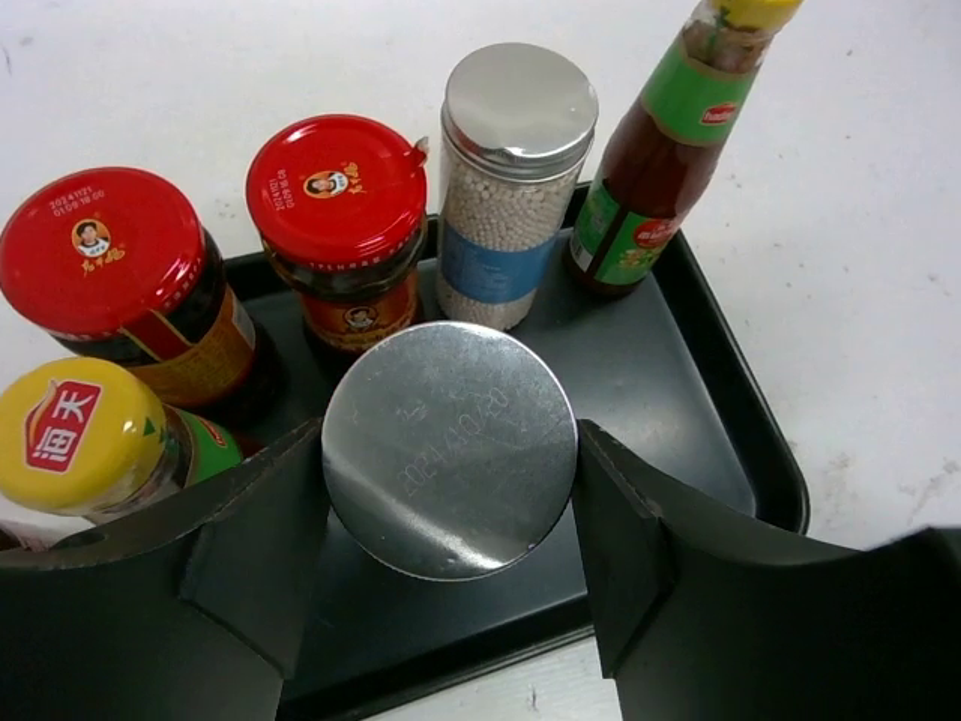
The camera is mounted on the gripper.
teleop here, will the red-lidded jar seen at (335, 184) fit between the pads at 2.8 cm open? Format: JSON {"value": false}
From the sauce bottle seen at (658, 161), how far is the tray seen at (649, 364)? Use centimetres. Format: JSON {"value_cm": 12.9}
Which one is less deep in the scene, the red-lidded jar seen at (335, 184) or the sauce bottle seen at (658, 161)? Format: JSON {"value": "red-lidded jar"}
